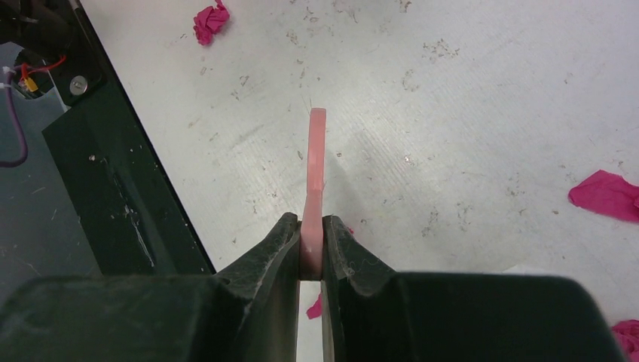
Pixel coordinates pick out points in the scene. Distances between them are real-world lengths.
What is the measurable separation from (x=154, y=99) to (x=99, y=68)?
0.10 m

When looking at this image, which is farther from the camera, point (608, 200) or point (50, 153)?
point (50, 153)

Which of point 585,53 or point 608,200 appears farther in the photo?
point 585,53

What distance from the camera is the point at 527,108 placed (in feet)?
1.08

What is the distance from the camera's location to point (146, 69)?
1.441 feet

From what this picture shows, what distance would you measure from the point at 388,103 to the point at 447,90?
6.4cm

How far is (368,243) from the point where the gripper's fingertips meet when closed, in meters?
0.21

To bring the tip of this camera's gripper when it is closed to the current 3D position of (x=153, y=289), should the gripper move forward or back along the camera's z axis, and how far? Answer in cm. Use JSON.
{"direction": "back", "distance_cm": 11.8}

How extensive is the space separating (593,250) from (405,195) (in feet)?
0.58

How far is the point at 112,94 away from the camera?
1.460 ft

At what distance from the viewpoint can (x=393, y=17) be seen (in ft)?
1.22

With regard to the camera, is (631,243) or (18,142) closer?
(631,243)

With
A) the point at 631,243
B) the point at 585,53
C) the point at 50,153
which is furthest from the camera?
the point at 50,153

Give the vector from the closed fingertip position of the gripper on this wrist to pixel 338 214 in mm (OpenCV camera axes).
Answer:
(27, 19, 209)

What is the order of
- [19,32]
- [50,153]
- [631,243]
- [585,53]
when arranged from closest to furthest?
[631,243]
[585,53]
[19,32]
[50,153]

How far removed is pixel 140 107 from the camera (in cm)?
43.4

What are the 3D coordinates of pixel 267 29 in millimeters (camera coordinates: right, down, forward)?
(-61, -188, 406)

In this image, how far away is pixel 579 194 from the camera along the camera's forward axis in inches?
12.13

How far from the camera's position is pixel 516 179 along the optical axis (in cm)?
32.3

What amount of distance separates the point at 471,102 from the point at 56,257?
21.65 inches

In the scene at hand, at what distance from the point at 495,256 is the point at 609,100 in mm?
187

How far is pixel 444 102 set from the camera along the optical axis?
0.35 meters

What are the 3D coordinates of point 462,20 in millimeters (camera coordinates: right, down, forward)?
(159, -174, 354)

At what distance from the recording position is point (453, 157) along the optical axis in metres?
0.34

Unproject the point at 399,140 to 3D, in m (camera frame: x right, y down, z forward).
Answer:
(0.089, -0.043, 0.353)

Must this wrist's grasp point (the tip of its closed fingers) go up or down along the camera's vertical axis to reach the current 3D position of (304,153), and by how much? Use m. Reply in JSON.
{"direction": "up", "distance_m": 0.049}

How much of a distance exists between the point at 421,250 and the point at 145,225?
33.1 cm
